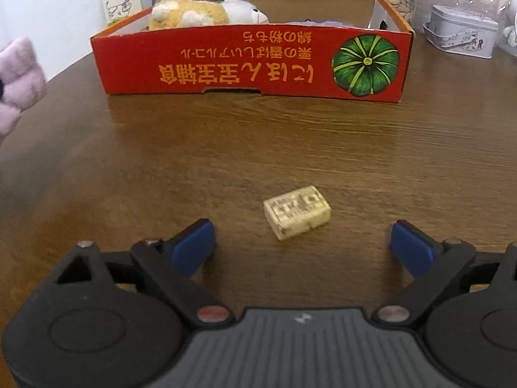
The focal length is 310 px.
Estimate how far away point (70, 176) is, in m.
0.192
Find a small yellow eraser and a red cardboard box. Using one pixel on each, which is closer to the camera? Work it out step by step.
Small yellow eraser: at (293, 213), depth ≈ 15.8 cm
Red cardboard box: at (360, 60), depth ≈ 25.5 cm
Depths: 15.8 < 25.5
Closer: small yellow eraser
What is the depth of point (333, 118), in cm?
25.7
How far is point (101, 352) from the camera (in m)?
0.037
